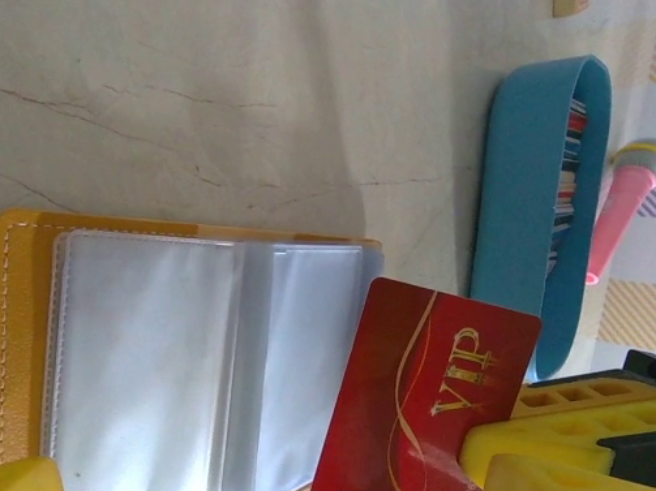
If you push the red credit card @ column 438, row 361 sideways from its right side, as seen from the camera, does it move toward the gripper or away from the gripper? -> toward the gripper
From the camera's view, which way should the gripper move to reach the red credit card @ column 438, row 361: right or left? -> right
